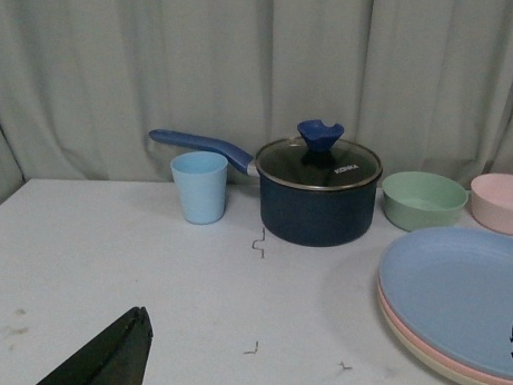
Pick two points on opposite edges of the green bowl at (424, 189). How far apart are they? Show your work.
True size: about 11.6 cm
Edges: (384, 203), (467, 195)
Size in the image = sqrt((467 - 384)^2 + (203 - 195)^2) = 83 px
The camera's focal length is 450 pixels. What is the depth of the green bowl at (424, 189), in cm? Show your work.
Distance from the camera = focal length * true size / size in the image = 450 * 11.6 / 83 = 62.9 cm
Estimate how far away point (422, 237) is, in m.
0.528
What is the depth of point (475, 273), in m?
0.516
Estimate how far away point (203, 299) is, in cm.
48.7
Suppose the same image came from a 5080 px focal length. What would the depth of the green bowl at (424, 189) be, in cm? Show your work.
Distance from the camera = focal length * true size / size in the image = 5080 * 11.6 / 83 = 710.0 cm
